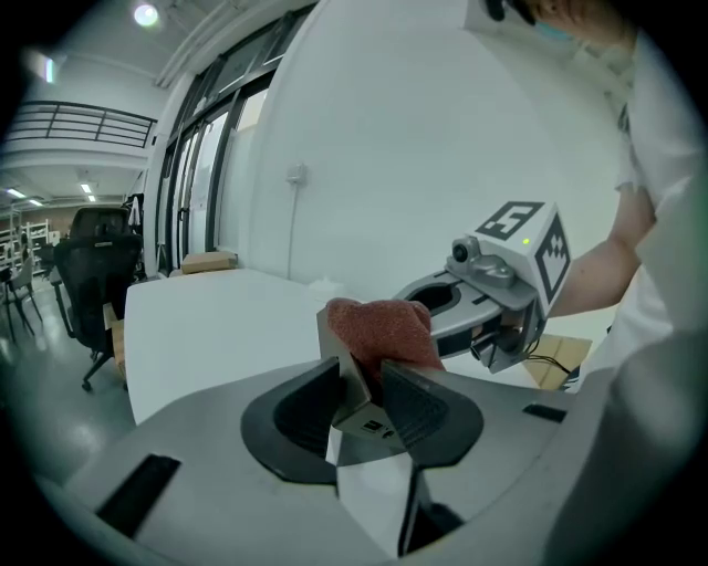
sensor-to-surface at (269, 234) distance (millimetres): 792
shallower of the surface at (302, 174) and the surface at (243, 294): surface at (243, 294)
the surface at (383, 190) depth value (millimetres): 584
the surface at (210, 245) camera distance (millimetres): 1392
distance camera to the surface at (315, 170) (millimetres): 661
